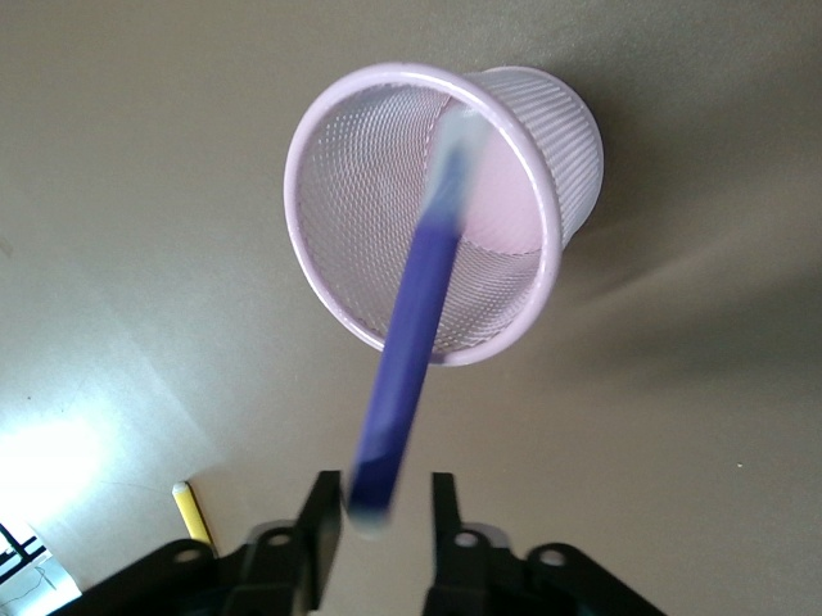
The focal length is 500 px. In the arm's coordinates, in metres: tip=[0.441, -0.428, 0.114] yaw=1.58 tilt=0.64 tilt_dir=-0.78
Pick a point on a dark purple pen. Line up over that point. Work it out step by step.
Dark purple pen: pixel (411, 347)
Spot straight below the gripper: (504, 326)
Error right in the image ≈ 0.007 m, ignoring height (the point only appears left of the landing spot because of the viewpoint)
Error up in the image ≈ 0.057 m, ignoring height (the point only appears below the landing spot because of the viewpoint)
Image right, in the arm's axes = (cos(yaw), sin(yaw)) = (cos(1.58), sin(1.58)) = (-0.009, 1.000)
Image up, in the arm's axes = (-sin(yaw), cos(yaw)) = (-1.000, -0.009)
Move = error right * image right + error up * image up = 0.007 * (-0.009, 1.000) + 0.057 * (-1.000, -0.009) = (-0.057, 0.006) m
Goal = tip + move = (0.441, -0.428) + (-0.057, 0.006) = (0.384, -0.422) m
Distance to move = sqrt((-0.057)^2 + 0.006^2) = 0.057 m
Already lined up (within 0.02 m)? 0.057 >= 0.02, so no
